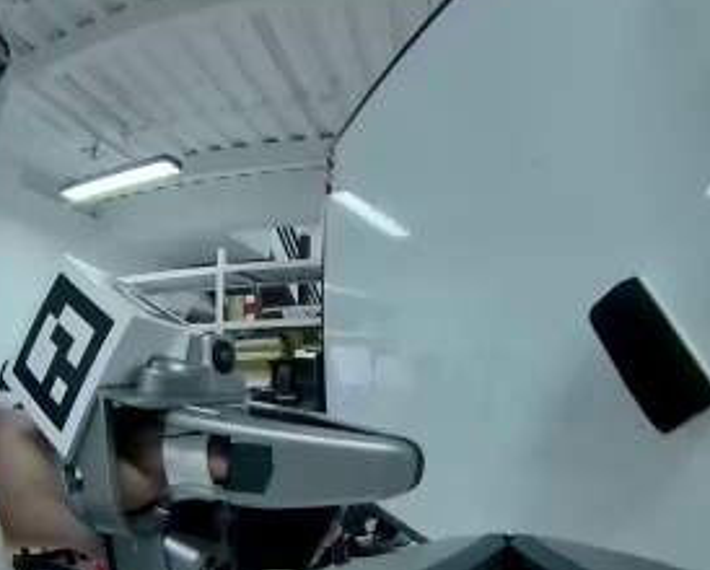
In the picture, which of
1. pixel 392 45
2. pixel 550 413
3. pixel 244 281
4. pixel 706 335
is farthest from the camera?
pixel 244 281

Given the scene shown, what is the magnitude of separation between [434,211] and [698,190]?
15.23 inches

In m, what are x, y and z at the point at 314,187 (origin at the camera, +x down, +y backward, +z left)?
(-0.914, -3.908, 0.397)

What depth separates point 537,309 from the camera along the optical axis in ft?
1.16

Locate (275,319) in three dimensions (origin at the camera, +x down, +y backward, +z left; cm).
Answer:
(24.3, -296.9, 57.0)

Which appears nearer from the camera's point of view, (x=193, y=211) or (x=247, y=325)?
(x=247, y=325)

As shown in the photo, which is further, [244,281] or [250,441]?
[244,281]

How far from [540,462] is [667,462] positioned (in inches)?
5.51

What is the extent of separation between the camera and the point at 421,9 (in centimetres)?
205.1

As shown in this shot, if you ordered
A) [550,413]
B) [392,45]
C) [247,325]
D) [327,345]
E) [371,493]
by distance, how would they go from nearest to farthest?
[371,493] < [550,413] < [327,345] < [392,45] < [247,325]

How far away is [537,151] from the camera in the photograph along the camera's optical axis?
382 mm

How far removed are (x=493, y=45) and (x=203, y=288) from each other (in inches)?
154.66

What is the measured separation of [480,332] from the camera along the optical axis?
1.443 feet

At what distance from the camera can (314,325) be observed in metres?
3.00

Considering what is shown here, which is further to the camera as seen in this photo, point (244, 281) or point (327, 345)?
point (244, 281)

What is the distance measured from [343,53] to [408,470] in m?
2.80

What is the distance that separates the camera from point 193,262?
4446mm

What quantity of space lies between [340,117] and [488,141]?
9.881ft

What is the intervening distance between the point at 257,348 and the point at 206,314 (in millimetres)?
1803

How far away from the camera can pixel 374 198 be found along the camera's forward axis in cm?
79.8

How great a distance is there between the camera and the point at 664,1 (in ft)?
0.80

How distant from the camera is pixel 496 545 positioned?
0.273ft

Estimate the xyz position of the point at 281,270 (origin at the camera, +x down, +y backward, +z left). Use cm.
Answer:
(-12.4, -358.0, 63.4)
